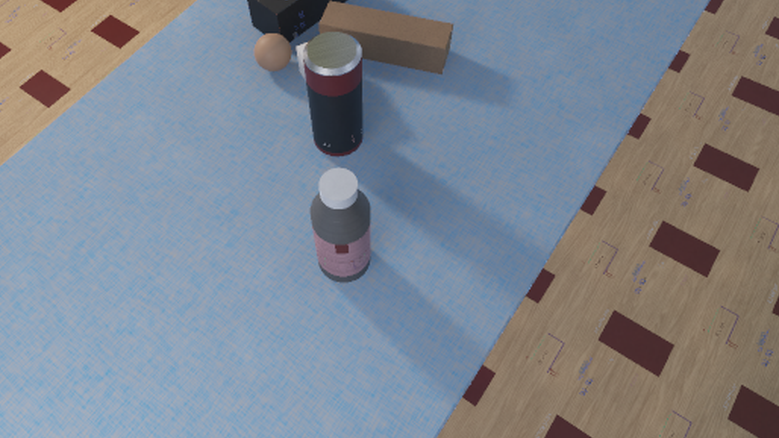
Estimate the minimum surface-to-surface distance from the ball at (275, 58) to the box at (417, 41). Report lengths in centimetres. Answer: 4
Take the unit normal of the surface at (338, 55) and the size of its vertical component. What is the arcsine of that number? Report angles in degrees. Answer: 90
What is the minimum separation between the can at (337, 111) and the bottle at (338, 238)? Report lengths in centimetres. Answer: 9
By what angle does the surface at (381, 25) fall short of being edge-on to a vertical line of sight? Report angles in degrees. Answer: 90
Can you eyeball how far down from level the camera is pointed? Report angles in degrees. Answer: 61
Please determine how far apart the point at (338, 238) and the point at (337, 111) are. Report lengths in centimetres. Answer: 14
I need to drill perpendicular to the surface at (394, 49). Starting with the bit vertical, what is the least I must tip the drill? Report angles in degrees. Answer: 90
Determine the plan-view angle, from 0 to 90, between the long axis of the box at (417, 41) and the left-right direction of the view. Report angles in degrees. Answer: 15
